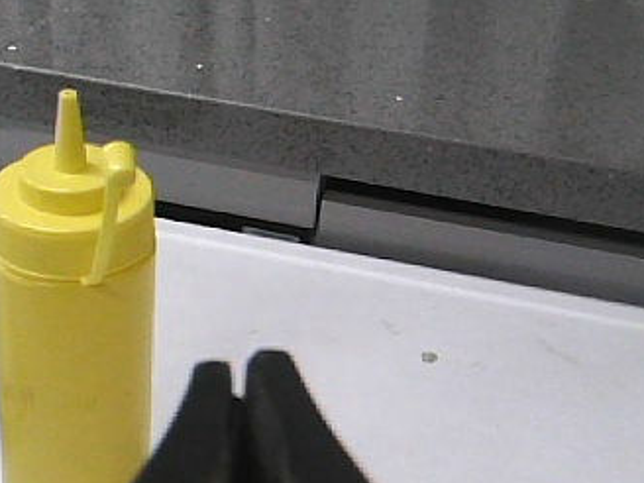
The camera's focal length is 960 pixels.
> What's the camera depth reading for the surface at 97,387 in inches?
14.2 inches.
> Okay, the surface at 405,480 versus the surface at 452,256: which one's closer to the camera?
The surface at 405,480.
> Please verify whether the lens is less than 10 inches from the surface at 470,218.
Nope.
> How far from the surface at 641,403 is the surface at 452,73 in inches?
9.9 inches.
